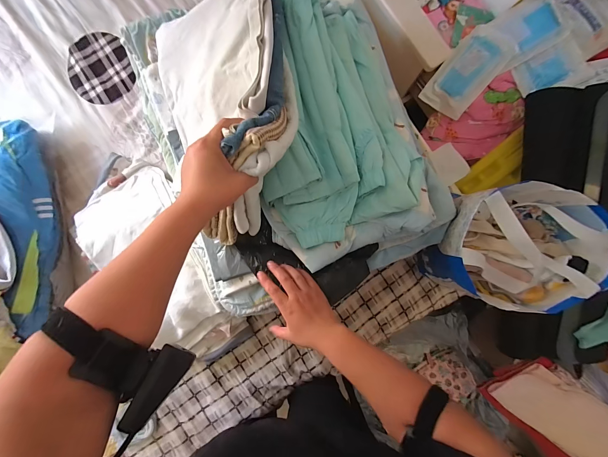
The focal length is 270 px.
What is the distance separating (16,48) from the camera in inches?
28.16

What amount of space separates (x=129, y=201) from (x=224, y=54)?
0.432 meters

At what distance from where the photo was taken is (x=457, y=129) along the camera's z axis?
2.555 feet

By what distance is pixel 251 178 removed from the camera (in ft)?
1.109

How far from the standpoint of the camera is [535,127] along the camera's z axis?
68.1 centimetres

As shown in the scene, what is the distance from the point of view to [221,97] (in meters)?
0.393

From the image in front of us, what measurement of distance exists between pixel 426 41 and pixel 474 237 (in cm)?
63.5

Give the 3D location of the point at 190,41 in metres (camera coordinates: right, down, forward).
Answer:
(-0.180, -0.299, 0.430)

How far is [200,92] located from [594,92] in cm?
85.3

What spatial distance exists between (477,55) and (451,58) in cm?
6.2

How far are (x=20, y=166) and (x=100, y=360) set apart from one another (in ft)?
2.193

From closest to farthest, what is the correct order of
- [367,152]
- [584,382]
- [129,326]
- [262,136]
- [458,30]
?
[129,326], [262,136], [367,152], [458,30], [584,382]

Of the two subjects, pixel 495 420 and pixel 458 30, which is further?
pixel 495 420

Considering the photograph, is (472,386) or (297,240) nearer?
(297,240)

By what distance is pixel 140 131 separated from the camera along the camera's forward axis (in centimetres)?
70.7

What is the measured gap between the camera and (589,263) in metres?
0.435

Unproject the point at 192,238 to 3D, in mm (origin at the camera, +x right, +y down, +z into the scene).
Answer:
(-124, 11, 300)

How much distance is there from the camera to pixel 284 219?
1.584 feet

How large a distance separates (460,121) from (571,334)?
0.649 metres

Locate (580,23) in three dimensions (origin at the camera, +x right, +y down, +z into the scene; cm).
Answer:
(68.5, -50.7, 66.9)

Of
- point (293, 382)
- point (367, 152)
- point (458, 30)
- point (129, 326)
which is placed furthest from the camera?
point (458, 30)

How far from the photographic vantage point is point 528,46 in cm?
70.0

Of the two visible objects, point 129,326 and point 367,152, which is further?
point 367,152
